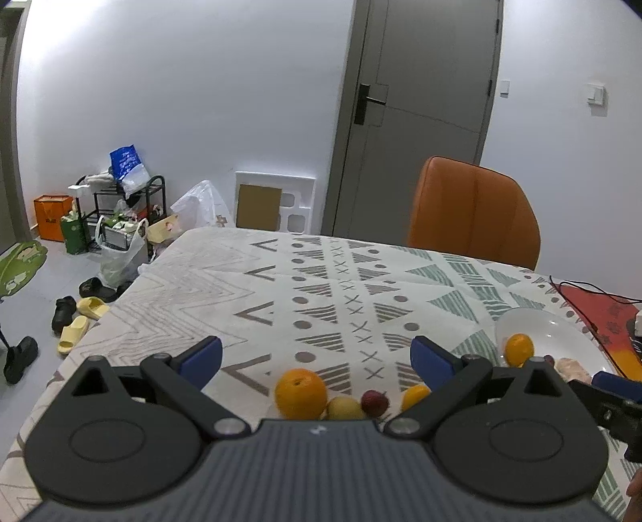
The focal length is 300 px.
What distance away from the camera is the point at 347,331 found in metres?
0.31

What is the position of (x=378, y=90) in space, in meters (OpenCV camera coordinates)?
(0.331, -0.958, 1.390)

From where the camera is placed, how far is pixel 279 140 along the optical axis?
1.53 metres

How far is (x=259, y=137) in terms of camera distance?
4.994 feet

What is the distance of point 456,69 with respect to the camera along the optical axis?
129.1cm

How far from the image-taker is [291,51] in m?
1.28

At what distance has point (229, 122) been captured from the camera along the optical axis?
1471mm

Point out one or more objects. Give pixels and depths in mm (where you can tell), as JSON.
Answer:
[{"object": "yellowish fruit", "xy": [345, 408], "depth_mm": 211}, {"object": "orange chair", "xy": [474, 209], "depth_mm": 764}, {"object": "table", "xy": [169, 281], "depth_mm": 347}, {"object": "small orange fruit", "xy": [415, 396]}, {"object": "small red fruit", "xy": [375, 402], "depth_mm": 220}]

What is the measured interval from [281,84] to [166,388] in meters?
1.66

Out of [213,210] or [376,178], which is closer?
[213,210]

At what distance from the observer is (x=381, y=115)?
145.8 centimetres

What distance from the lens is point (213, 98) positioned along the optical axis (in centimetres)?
139.7

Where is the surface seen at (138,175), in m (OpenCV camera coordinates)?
(-1.059, -0.548, 1.473)

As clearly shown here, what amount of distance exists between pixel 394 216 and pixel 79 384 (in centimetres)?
179.5

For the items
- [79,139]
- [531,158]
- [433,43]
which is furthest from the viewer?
[79,139]

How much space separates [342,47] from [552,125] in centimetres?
112.0

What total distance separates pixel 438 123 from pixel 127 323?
5.686 ft

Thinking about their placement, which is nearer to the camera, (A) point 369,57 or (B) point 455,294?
(B) point 455,294
